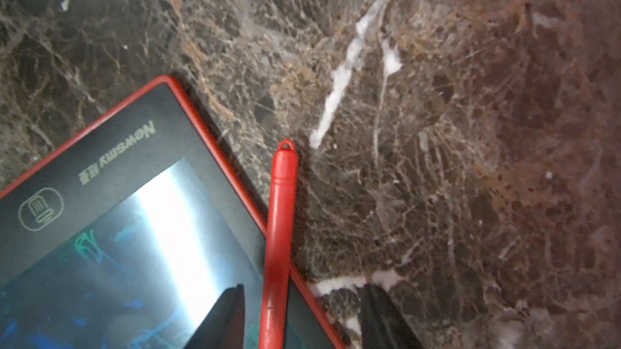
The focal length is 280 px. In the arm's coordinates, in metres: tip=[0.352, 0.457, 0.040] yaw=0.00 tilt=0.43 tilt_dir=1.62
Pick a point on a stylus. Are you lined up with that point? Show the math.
Stylus: at (278, 232)
Going straight down, the gripper lands at: (301, 276)
Gap right in the image ≈ -0.008 m
Gap up in the image ≈ 0.019 m
Image right, in the arm's axes = (cos(yaw), sin(yaw)) = (cos(0.00), sin(0.00)) = (1.000, 0.000)
Image up, in the arm's axes = (-sin(yaw), cos(yaw)) = (0.000, 1.000)
Move = gap right × image right + gap up × image up = -0.008 × (1.000, 0.000) + 0.019 × (0.000, 1.000) = (-0.008, 0.019) m
Target = tip + move = (0.352, 0.457) + (-0.008, 0.019) = (0.344, 0.476) m
Distance to move = √((-0.008)² + 0.019²) = 0.021 m
Lined up (within 0.02 m)? 0.021 ≥ 0.02, so no
